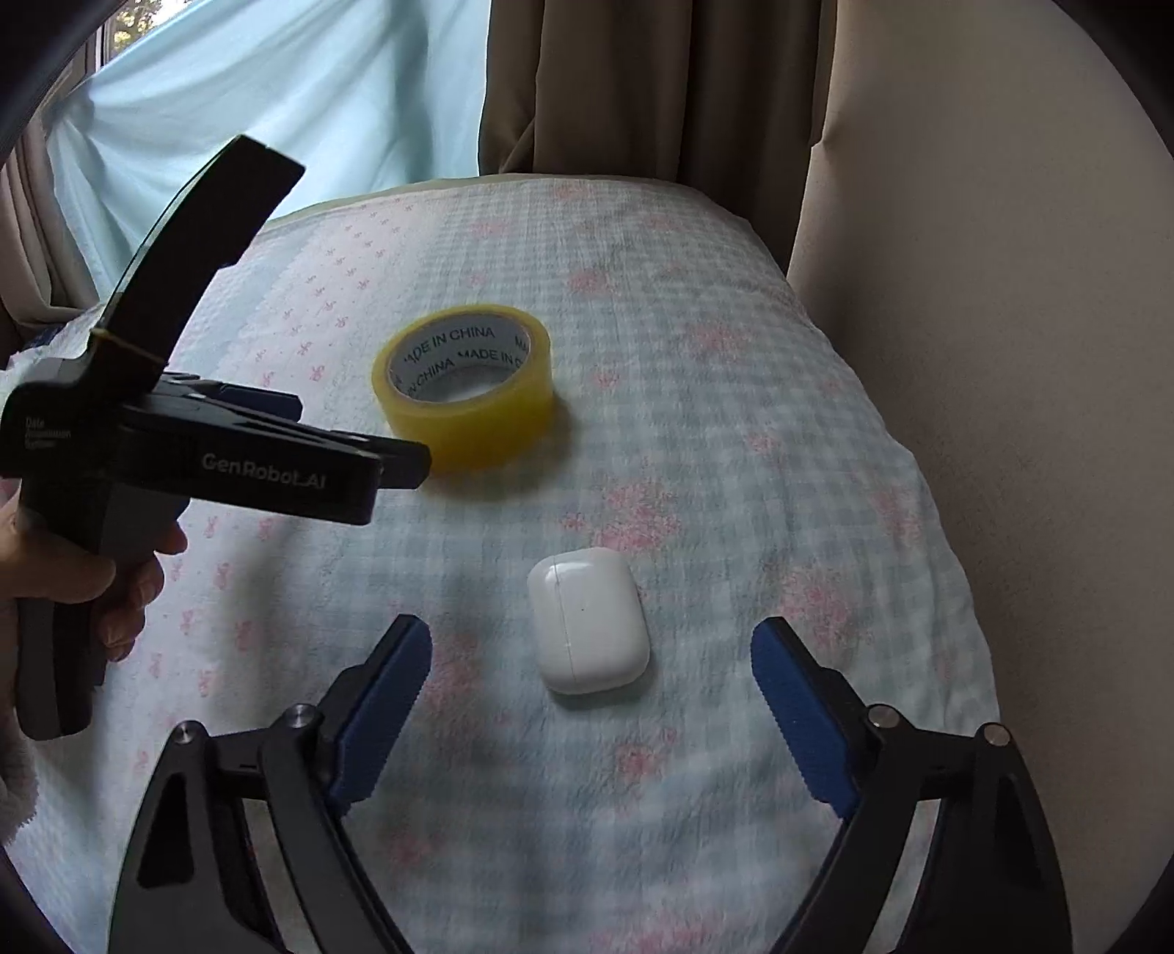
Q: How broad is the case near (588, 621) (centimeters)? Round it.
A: 4 centimetres.
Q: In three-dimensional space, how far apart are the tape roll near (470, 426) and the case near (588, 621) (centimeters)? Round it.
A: 10 centimetres.
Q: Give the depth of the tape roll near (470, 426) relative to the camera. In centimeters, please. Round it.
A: 20 centimetres.
